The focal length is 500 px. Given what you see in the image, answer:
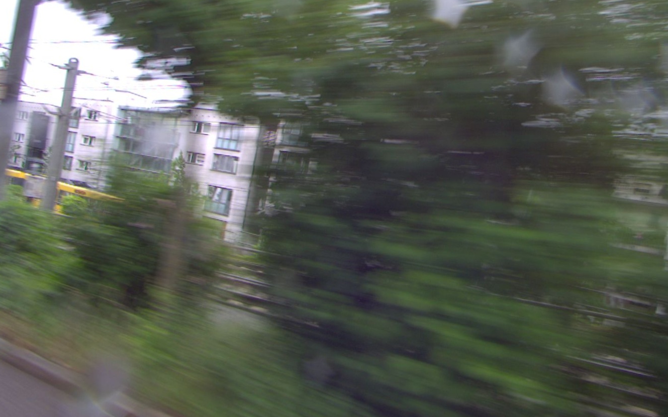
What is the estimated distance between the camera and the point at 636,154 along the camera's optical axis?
86.7 inches

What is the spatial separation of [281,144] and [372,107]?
119cm

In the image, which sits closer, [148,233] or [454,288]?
[454,288]

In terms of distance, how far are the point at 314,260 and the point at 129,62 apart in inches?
136

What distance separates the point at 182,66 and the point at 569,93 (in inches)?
149

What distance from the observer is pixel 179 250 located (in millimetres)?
5123

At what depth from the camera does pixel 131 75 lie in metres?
5.59

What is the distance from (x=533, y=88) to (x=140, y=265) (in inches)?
193

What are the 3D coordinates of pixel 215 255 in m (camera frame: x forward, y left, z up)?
(5.85, 1.34, -0.53)

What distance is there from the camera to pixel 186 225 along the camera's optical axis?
17.7ft

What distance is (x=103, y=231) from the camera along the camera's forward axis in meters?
5.11

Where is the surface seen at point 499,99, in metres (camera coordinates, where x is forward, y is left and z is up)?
(2.24, -0.77, 0.49)

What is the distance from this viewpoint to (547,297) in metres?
2.41

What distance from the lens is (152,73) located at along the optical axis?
18.9ft

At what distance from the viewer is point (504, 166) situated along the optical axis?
8.25 ft

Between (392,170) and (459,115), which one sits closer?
(459,115)

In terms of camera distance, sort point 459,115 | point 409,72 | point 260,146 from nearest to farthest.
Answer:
point 409,72, point 459,115, point 260,146

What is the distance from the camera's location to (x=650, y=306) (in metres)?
2.98

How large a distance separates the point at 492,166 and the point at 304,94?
1.28 metres

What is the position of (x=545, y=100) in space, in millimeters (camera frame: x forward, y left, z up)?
(2212, -972, 481)

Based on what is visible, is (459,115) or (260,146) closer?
(459,115)

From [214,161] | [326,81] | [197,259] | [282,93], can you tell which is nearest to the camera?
[326,81]

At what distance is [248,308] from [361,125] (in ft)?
22.1
